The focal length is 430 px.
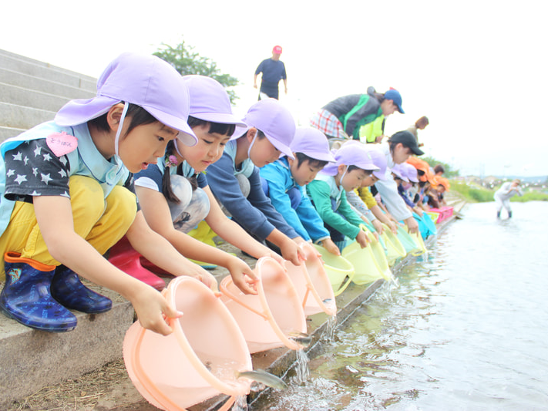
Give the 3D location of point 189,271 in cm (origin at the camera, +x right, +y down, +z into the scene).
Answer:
(-33, 25, 165)

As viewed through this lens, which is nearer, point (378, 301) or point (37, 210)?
point (37, 210)

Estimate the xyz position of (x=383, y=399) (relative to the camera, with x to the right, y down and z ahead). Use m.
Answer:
(0.45, 0.80, 1.77)

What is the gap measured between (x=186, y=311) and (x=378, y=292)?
2654 millimetres

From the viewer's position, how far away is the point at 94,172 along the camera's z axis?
151 cm

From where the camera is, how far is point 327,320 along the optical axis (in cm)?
248

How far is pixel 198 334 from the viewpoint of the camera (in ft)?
4.82

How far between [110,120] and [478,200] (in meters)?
36.4

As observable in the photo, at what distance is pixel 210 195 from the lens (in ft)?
7.75

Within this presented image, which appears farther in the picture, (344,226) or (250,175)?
(344,226)

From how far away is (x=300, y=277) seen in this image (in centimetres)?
246

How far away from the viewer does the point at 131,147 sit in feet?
4.65

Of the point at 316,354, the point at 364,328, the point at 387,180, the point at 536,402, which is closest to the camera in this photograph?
the point at 536,402

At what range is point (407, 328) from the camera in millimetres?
2730

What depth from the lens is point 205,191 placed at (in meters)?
2.31

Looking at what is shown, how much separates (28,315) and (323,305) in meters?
1.22

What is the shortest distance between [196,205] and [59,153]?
921 millimetres

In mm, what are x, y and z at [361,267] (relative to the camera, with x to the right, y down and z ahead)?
(716, 513, 3518)

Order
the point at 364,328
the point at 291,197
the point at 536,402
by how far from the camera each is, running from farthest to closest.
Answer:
the point at 291,197
the point at 364,328
the point at 536,402

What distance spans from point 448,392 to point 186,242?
1.34 metres

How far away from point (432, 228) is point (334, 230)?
11.7 ft

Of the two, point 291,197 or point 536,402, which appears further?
point 291,197

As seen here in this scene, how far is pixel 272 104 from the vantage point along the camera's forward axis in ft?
9.17
